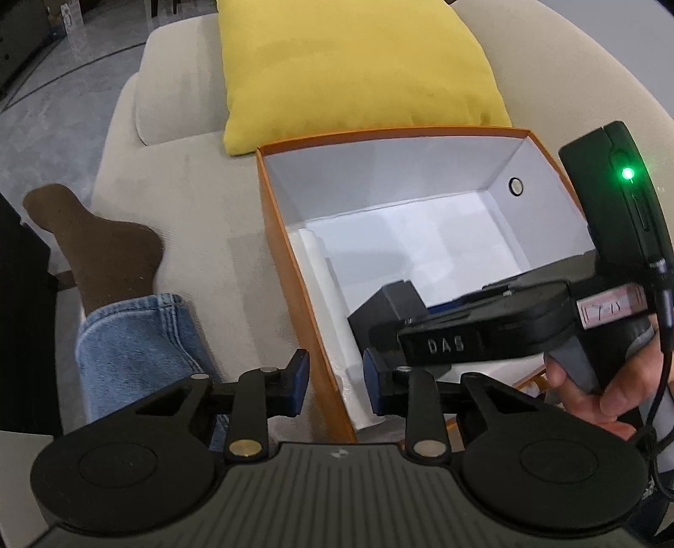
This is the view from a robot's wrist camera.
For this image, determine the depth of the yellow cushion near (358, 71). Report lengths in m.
0.316 m
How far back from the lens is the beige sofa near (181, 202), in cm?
32.6 cm
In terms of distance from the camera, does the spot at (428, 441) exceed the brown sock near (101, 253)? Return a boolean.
false
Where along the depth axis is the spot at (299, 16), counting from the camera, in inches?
11.4 in
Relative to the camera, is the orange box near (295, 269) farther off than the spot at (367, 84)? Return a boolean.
false
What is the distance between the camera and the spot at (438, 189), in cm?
34.5 cm
